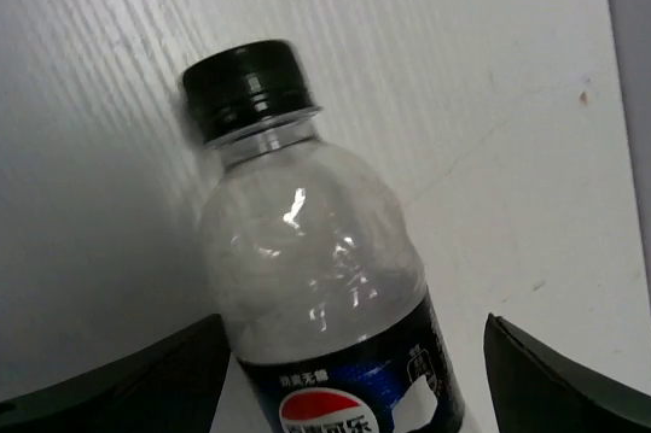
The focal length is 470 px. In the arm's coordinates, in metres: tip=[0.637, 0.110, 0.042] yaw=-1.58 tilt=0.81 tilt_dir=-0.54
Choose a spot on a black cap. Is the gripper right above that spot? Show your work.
Black cap: at (246, 91)
Spot straight below the gripper: (355, 325)
Offset right in the picture ≈ -0.034 m
Offset up in the picture ≈ 0.067 m
Picture right, in the arm's axes = (cos(yaw), sin(yaw)) = (cos(-1.58), sin(-1.58)) = (-0.009, -1.000)
Picture up, in the arm's axes = (-sin(yaw), cos(yaw)) = (1.000, -0.009)
Move = offset right × picture right + offset up × picture up = -0.034 × (-0.009, -1.000) + 0.067 × (1.000, -0.009) = (0.067, 0.033) m
Target = tip + move = (0.637, 0.110) + (0.067, 0.033) = (0.704, 0.143) m
Length of the move = √(0.067² + 0.033²) = 0.075 m
Lined up (within 0.02 m)? 0.075 ≥ 0.02, so no
